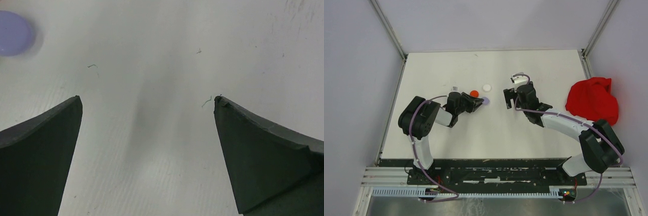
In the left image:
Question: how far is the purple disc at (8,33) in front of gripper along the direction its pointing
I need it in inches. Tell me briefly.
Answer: 3.9 inches from the fingertips.

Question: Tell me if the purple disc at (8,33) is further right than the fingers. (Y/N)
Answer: N

